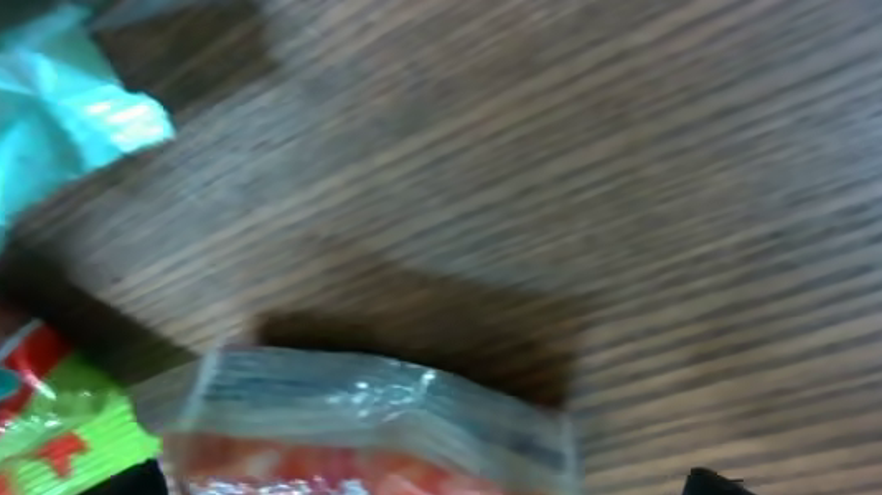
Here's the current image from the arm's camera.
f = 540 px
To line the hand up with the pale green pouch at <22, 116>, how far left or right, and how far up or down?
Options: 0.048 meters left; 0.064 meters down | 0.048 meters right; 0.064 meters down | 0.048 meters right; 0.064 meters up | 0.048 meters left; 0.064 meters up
0.048 meters left; 0.064 meters up

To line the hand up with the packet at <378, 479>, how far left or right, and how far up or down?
0.007 meters left; 0.007 meters up

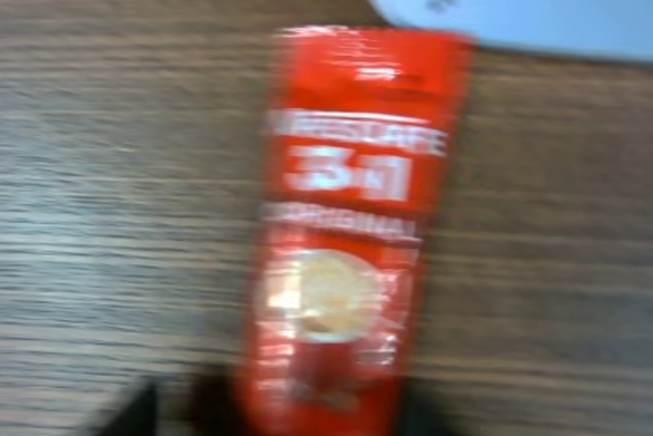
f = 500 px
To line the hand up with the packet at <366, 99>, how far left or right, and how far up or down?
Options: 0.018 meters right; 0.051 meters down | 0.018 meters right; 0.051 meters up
0.018 meters right; 0.051 meters up

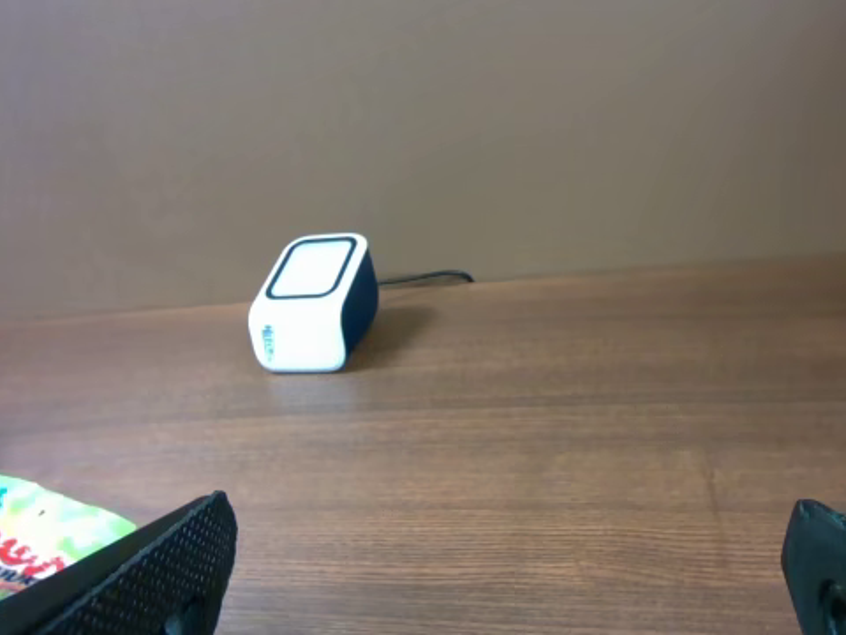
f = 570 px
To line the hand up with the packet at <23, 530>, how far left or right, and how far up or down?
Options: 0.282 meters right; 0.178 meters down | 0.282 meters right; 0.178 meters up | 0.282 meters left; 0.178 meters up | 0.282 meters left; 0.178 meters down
0.282 meters left; 0.178 meters down

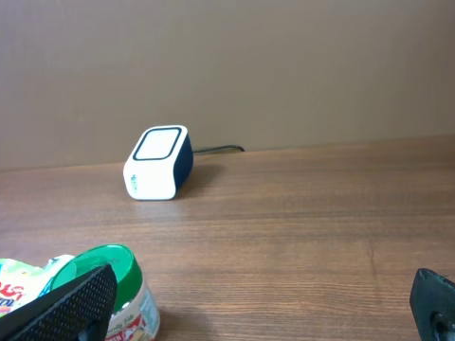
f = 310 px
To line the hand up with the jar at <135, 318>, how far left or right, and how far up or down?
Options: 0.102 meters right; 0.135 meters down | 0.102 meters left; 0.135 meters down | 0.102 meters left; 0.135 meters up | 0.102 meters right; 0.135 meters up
0.102 meters left; 0.135 meters down

